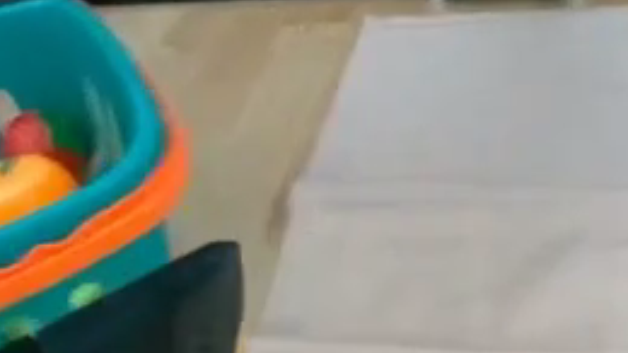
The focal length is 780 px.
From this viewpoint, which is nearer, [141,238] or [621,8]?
[141,238]

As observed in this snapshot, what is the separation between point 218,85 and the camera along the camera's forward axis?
20.96 inches

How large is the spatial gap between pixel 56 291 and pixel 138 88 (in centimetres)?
8.4

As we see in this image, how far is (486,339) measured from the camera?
0.32 meters

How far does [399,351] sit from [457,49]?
266 mm

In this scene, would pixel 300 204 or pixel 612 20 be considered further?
pixel 612 20

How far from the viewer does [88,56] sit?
0.41 meters

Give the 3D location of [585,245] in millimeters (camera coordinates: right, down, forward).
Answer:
(125, 32, 347)

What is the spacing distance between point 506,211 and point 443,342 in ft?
0.29

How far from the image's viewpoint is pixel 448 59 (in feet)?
1.68

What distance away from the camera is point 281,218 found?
40.5 cm

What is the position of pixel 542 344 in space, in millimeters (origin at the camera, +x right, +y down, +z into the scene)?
(92, 67, 307)

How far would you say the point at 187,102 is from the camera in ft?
1.71

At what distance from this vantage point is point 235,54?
22.30 inches

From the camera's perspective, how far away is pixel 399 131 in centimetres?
45.2

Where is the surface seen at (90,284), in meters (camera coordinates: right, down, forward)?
(-0.083, 0.041, 0.313)

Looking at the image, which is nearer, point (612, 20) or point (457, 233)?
point (457, 233)

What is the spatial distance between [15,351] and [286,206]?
33.3 centimetres

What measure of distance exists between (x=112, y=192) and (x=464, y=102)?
24.5cm

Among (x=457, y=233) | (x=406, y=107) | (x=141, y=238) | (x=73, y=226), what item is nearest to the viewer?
(x=73, y=226)

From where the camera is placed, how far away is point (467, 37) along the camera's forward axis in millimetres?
533

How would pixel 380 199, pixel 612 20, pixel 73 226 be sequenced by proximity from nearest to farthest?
pixel 73 226 < pixel 380 199 < pixel 612 20

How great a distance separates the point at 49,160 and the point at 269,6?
27.9 cm
